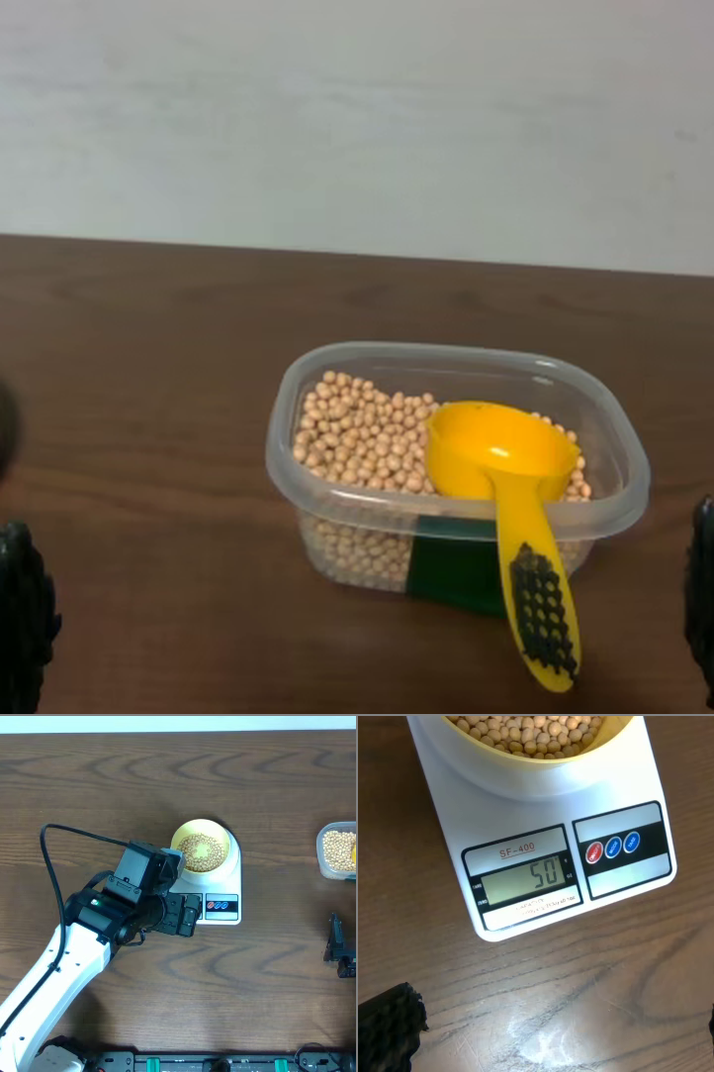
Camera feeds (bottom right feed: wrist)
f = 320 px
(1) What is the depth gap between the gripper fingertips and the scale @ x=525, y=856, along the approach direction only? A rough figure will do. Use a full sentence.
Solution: Looking down the gripper's axis, the fingertips are behind the scale @ x=525, y=856 by 0.12 m.
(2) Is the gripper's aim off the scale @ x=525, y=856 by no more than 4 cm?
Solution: yes
